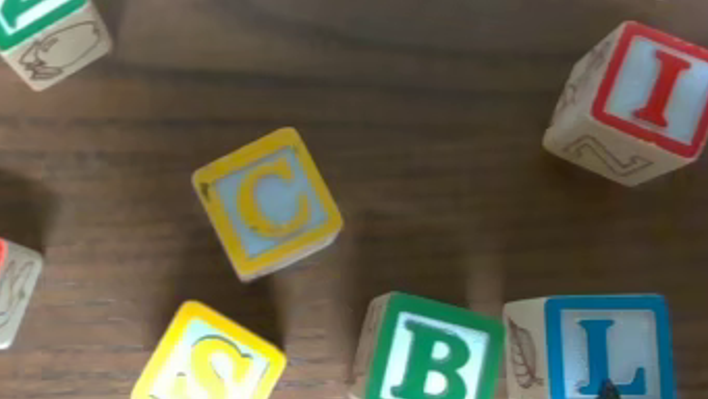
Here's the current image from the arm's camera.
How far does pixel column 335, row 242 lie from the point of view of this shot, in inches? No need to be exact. 8in
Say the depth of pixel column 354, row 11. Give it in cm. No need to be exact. 22cm
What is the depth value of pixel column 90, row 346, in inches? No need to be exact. 7in
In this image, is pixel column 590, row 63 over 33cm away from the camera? no
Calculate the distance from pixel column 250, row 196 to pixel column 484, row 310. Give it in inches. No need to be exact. 3in
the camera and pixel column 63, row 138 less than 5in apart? no
